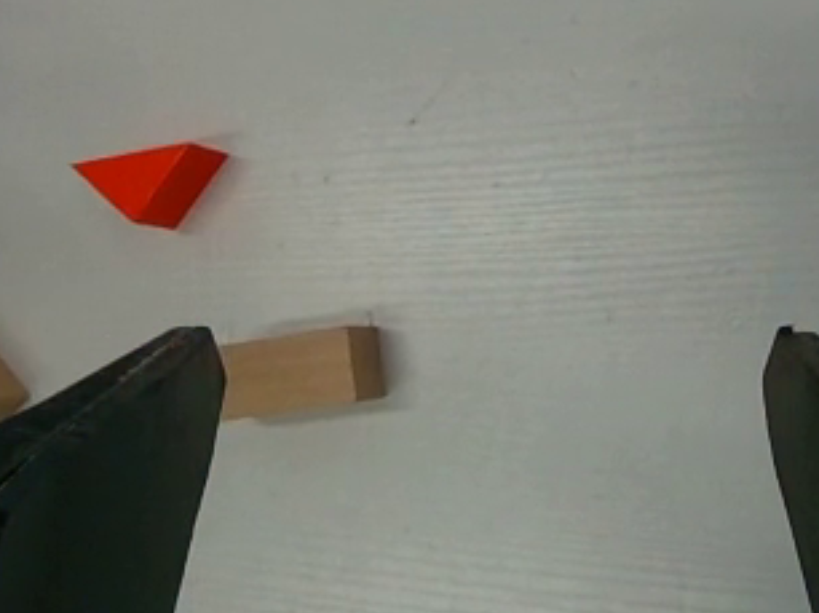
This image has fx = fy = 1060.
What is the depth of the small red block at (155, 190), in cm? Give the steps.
True size: about 2.6 cm
Edge pixels: (149, 152), (161, 225)
Apparent size = sqrt((161 - 149)^2 + (225 - 152)^2) = 74 px
Depth = focal length * true size / apparent size = 1060 * 2.6 / 74 = 37.2 cm
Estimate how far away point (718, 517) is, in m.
0.314
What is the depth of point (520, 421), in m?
0.334
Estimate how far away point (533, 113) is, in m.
0.344
